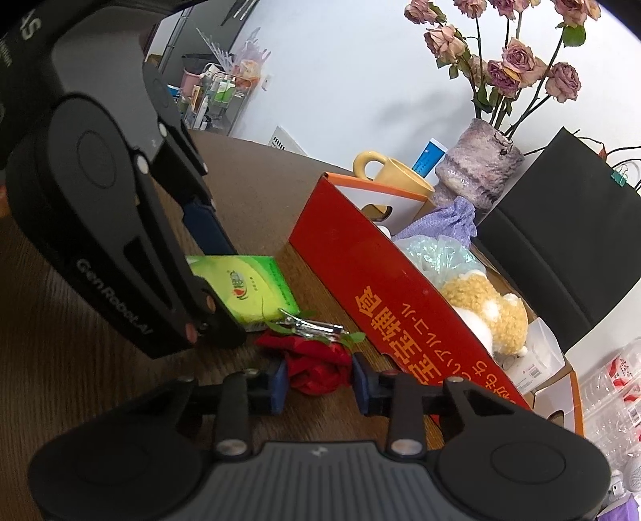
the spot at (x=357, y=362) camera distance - 12.3 centimetres.
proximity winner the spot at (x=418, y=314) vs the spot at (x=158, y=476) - The spot at (x=158, y=476).
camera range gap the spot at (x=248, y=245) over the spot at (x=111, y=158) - 17.0 centimetres.
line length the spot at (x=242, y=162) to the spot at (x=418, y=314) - 28.9 centimetres.
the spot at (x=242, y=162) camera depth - 34.8 centimetres.
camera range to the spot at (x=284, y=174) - 37.5 centimetres.
